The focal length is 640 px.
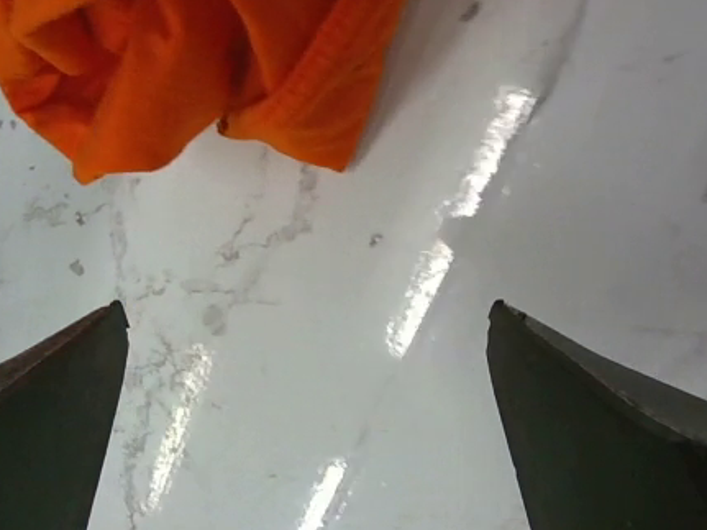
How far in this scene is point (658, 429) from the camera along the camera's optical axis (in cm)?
8.3

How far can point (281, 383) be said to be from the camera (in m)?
0.253

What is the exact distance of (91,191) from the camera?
297 millimetres

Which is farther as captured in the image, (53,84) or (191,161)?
(191,161)

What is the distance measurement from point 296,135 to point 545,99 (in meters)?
0.073

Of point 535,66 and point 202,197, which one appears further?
point 202,197

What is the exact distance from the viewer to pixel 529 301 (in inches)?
7.75

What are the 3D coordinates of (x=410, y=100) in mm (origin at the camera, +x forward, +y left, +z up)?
(205, -18, 53)

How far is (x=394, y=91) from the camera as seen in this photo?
0.682ft

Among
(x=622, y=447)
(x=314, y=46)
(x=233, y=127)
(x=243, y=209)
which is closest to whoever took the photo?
(x=622, y=447)

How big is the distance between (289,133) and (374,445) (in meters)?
0.116

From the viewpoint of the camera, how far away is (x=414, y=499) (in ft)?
0.753

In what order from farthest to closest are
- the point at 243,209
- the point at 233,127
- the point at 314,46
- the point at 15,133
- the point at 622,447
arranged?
the point at 15,133 → the point at 243,209 → the point at 233,127 → the point at 314,46 → the point at 622,447

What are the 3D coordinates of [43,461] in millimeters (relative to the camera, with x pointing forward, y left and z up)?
(103, 50, -32)

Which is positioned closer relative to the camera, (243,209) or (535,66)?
(535,66)

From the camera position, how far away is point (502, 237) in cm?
19.8

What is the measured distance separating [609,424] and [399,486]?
0.496 ft

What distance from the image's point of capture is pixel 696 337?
0.175 m

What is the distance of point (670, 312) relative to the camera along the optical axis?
6.99 inches

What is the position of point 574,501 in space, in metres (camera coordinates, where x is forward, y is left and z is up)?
(0.105, -0.035, -0.037)

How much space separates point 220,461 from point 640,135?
0.681 feet

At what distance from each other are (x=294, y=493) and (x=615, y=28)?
0.200 meters

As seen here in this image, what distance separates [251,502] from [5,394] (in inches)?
7.80
